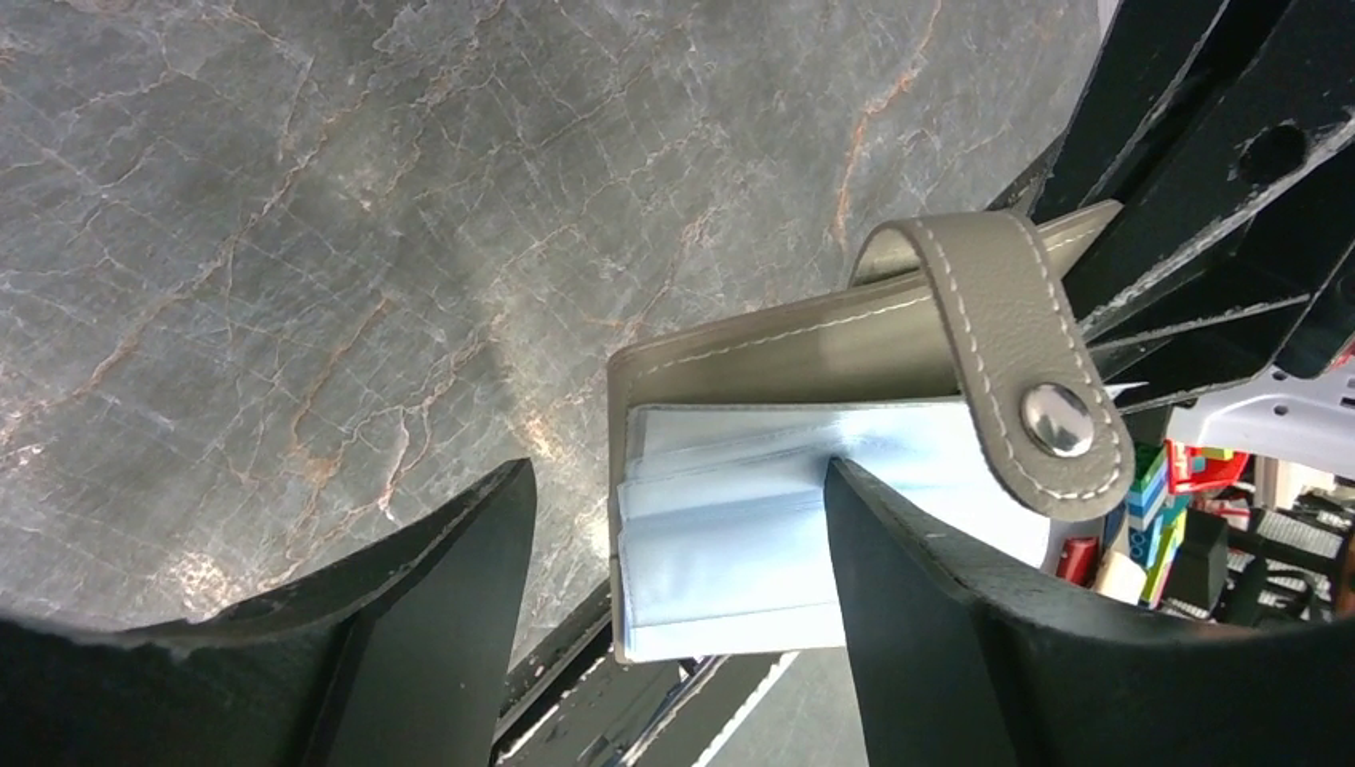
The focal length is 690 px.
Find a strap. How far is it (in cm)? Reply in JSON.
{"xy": [1047, 419], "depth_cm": 8.1}
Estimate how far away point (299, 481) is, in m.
0.250
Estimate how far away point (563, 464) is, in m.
0.319
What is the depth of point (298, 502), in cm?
25.1
